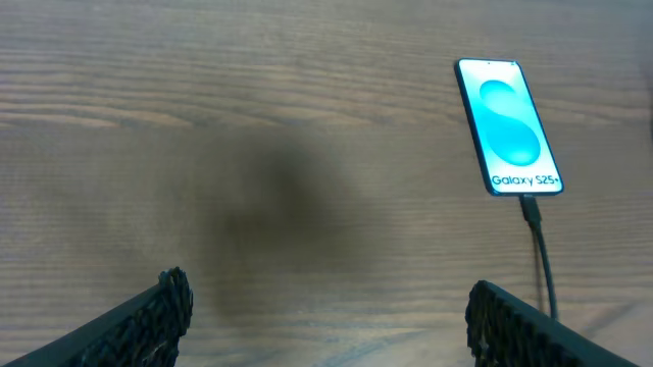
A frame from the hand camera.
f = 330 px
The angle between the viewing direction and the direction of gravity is 25 deg.
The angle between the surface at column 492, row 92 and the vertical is 87 deg.
